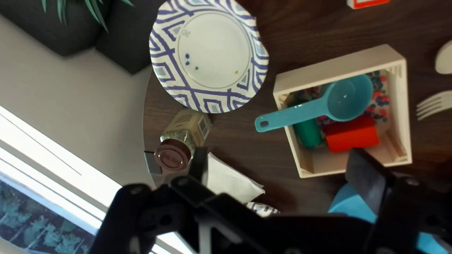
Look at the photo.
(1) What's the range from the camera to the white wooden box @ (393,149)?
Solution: ~0.320 m.
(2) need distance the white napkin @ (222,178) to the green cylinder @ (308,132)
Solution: ~0.175 m.
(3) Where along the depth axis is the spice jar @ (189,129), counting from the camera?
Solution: ~0.335 m.
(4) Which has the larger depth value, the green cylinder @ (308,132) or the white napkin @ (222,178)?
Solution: The white napkin.
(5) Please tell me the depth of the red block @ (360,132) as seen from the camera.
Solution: ~0.324 m.
